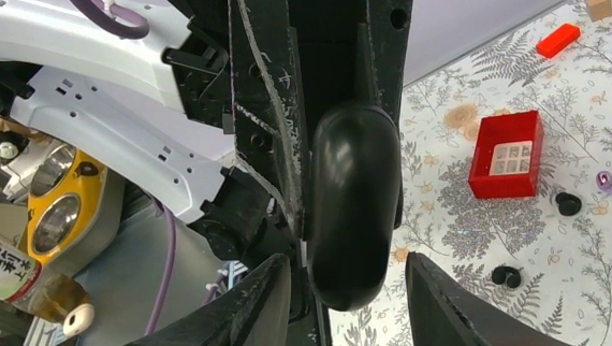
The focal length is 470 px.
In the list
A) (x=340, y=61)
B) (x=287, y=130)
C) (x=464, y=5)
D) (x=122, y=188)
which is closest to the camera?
(x=287, y=130)

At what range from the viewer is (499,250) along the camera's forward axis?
1.463 ft

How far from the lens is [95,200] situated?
2.991 ft

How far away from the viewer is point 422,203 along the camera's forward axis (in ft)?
1.782

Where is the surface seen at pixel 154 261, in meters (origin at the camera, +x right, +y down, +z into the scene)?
(-0.248, 0.147, 0.782)

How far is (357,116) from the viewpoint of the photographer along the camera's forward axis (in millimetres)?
126

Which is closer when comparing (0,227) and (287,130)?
(287,130)

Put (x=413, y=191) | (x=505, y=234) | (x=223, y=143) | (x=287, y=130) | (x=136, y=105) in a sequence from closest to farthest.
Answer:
(x=287, y=130), (x=505, y=234), (x=413, y=191), (x=136, y=105), (x=223, y=143)

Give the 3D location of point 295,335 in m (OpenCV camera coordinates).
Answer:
(-0.011, 0.184, 0.516)

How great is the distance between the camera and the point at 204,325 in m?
0.088

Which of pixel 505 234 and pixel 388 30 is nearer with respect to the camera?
pixel 388 30

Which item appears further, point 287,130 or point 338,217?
point 287,130

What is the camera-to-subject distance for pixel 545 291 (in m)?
0.393

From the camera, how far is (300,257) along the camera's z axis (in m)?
0.596

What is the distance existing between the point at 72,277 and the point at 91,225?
12.1 centimetres

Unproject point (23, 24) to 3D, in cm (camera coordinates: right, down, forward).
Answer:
(-20.2, -10.6, 36.0)

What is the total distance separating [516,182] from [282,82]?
37.2 centimetres

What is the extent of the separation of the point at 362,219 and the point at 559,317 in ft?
1.104

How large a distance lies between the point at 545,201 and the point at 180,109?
35.8cm

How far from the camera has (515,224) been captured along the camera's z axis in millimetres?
455

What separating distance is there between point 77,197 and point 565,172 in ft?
2.823

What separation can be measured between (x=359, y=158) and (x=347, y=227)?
20 mm

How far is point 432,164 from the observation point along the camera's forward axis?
1.887 ft
